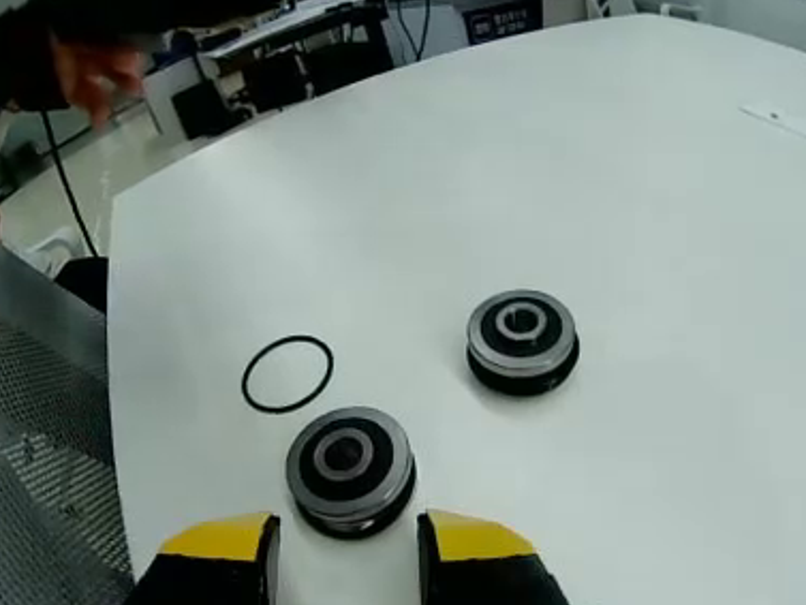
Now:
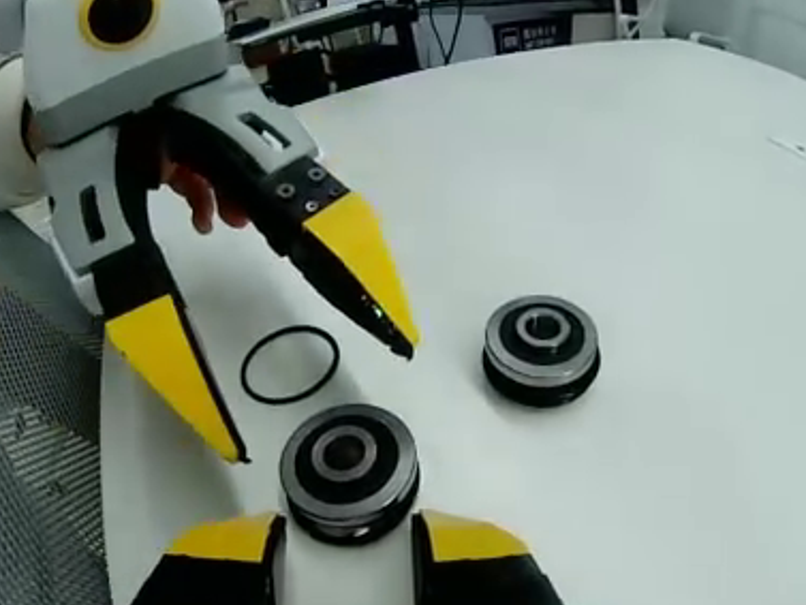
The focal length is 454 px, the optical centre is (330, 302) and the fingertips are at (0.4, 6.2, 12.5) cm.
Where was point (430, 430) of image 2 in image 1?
[420, 425]
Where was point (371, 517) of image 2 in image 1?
[372, 511]
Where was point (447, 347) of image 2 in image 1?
[433, 345]
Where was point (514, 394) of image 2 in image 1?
[498, 385]
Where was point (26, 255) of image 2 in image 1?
[23, 286]
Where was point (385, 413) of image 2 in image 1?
[380, 414]
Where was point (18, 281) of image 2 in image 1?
[17, 311]
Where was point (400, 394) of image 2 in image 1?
[389, 392]
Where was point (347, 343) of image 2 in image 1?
[339, 349]
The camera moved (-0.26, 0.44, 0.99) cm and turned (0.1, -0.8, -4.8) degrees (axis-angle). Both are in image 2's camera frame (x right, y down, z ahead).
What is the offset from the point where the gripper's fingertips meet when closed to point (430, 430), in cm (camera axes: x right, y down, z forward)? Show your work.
In image 1: (420, 425)
Lens distortion: too large to triangulate
Depth ~ 14.7 cm
Right of the camera ~ 3.4 cm
Down from the camera ~ 4.4 cm
From the fingertips = (right, down, depth) - fingertips = (3.4, 4.4, 14.7) - (0.4, 6.2, 12.5) = (3.0, -1.8, 2.2) cm
Would the fingertips close on that exact spot? no
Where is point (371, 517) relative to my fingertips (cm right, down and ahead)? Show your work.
In image 1: (372, 511)
Lens distortion: too large to triangulate
Depth ~ 11.3 cm
Right of the camera ~ 1.1 cm
Down from the camera ~ 5.8 cm
From the fingertips = (right, down, depth) - fingertips = (1.1, 5.8, 11.3) - (0.4, 6.2, 12.5) = (0.7, -0.4, -1.2) cm
Would the fingertips close on that exact spot? yes
